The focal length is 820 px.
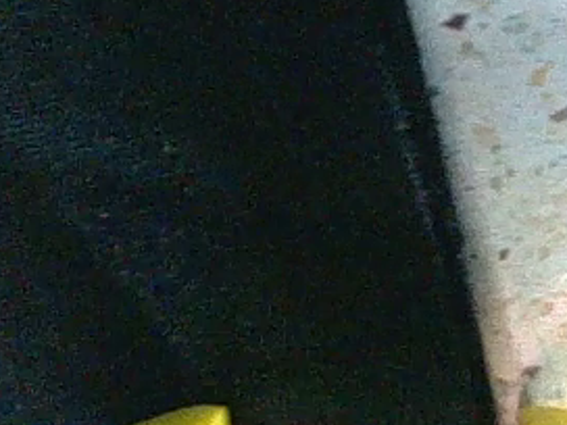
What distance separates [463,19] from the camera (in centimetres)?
6.9

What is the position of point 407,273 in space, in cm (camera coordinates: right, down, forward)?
(1.3, 0.6, 8.3)

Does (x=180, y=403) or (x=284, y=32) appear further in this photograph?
(x=180, y=403)

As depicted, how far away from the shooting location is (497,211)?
78 mm

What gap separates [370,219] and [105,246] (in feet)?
0.09

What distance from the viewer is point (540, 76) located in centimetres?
7.1

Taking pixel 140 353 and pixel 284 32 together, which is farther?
pixel 140 353

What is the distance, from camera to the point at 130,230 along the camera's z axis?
3.34 inches

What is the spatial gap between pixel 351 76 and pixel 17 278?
42 millimetres

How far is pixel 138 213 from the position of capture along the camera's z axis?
84 millimetres

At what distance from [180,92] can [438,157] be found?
0.03 metres

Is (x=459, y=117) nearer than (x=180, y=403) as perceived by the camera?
Yes

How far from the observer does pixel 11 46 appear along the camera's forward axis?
7.7cm

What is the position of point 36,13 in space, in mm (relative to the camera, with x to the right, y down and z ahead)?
(-22, -18, 75)

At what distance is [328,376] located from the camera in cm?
9.0

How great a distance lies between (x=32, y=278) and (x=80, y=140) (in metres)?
0.02

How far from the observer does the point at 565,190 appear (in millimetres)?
76

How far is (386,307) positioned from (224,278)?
1.7 centimetres

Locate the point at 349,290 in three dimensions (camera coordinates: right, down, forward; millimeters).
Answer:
(7, 8, 85)

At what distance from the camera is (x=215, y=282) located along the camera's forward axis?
0.09 metres
